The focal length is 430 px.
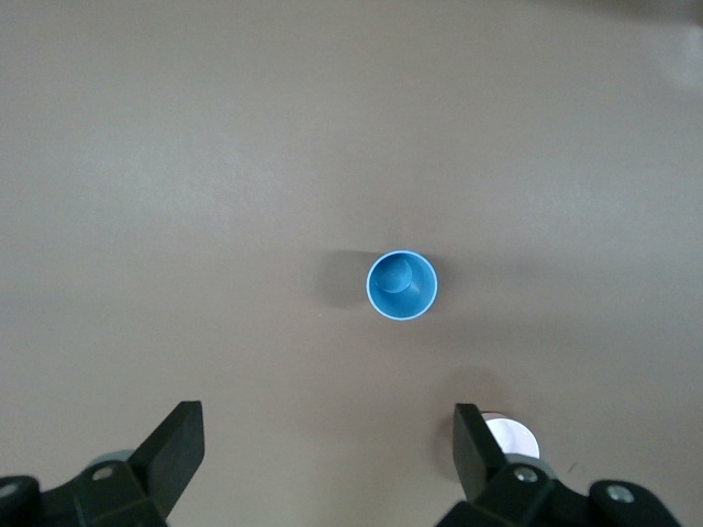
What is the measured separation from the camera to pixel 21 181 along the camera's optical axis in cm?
57.7

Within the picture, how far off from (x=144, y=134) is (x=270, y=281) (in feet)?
0.865

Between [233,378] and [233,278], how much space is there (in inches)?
5.76

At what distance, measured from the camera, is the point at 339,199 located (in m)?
0.596

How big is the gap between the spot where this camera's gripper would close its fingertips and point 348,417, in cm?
49.2

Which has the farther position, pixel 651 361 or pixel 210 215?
pixel 651 361

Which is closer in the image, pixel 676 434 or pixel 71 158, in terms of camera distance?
pixel 71 158

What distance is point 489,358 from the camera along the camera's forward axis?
2.057 feet

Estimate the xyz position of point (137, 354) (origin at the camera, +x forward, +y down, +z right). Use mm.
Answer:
(608, 123, -312)

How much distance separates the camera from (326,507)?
0.643 metres

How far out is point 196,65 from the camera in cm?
56.9

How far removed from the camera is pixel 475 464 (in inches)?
4.81

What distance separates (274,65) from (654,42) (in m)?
0.527

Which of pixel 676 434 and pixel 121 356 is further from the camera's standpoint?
pixel 676 434

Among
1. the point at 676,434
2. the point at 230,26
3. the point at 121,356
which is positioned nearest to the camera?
the point at 230,26

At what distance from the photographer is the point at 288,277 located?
23.80 inches

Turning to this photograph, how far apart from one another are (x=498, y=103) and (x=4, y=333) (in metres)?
0.765

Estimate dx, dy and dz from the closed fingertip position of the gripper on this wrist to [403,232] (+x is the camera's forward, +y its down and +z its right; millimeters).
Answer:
(440, -113, 79)

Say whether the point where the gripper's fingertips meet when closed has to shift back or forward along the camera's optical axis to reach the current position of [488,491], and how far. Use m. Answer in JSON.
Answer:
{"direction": "back", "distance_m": 0.058}

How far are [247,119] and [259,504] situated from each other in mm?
564

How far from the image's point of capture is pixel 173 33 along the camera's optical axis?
56.4 centimetres

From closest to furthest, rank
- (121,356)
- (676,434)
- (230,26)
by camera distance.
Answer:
(230,26) → (121,356) → (676,434)

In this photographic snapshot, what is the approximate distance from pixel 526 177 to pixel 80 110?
0.621 metres

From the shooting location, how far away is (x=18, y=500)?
0.097 m

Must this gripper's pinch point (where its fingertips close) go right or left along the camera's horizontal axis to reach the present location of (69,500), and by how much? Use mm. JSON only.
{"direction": "left", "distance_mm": 59}

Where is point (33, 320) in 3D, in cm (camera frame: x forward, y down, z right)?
(59.7, 7.3, -45.5)

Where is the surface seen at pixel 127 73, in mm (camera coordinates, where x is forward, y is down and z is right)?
(567, -263, -305)
